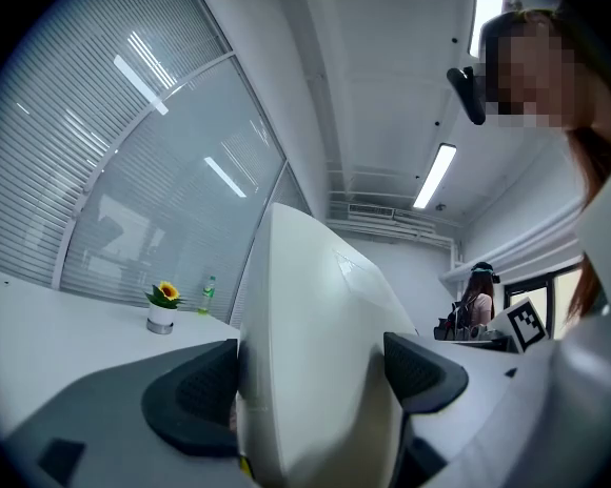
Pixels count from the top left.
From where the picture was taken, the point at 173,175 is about 0.6 m away.
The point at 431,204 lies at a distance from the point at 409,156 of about 1.2 m.
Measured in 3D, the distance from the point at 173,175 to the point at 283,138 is 1.2 m.
